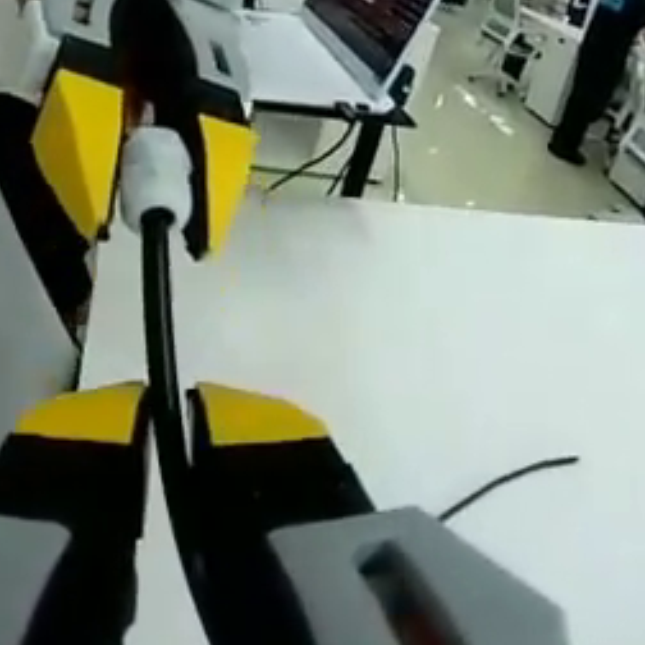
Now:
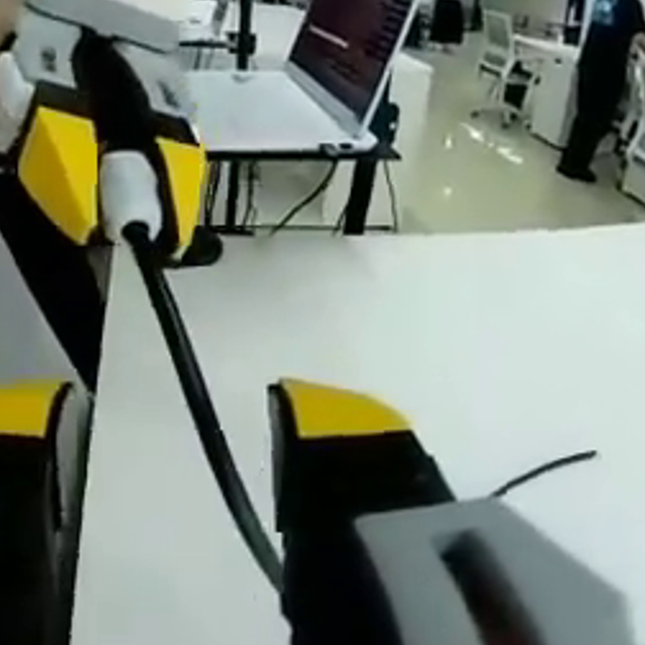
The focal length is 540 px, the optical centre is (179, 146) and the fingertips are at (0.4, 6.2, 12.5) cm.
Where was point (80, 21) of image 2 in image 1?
out of view
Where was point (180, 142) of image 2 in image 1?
[226, 120]
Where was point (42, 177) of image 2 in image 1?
[53, 151]
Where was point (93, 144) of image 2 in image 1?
[118, 116]
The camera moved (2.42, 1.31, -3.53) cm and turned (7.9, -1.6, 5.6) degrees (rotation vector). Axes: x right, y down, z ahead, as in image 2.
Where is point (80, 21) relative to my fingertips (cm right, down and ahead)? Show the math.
Match in image 1: out of view, so can't triangulate
Estimated depth ≈ 24.9 cm
Right of the camera ≈ -4.7 cm
Down from the camera ≈ -6.0 cm
From the fingertips = (right, down, depth) − fingertips = (-4.7, -6.0, 24.9) − (0.4, 6.2, 12.5) = (-5.1, -12.2, 12.4) cm
Between the fingers? no
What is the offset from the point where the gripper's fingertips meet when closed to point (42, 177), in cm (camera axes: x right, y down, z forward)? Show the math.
Match in image 1: (53, 151)
Lens distortion: small
With the camera's turn undone = (53, 151) rotated by (-7.9, 1.6, -5.6) degrees = (72, 237)
Shift in y = 237 − 177 = 60 px
Pixels from centre = 237 − 146 = 91 px
Depth = (focal length × move down − pixels from centre × move ahead) ÷ shift = (540 × 1.31 − 91 × (-3.53)) ÷ 60 = (707.4 − (-321.23)) ÷ 60 = 1028.63 ÷ 60 = 17.1 cm
Right of the camera = (x − centre x) × depth ÷ focal length = (42 − 179) × 17.1 ÷ 540 = -4.3 cm
Down from the camera = (y − centre y) × depth ÷ focal length = (177 − 146) × 17.1 ÷ 540 = 1.0 cm
From the fingertips = (right, down, depth) − fingertips = (-4.3, 1.0, 17.1) − (0.4, 6.2, 12.5) = (-4.7, -5.2, 4.6) cm
Between the fingers? no
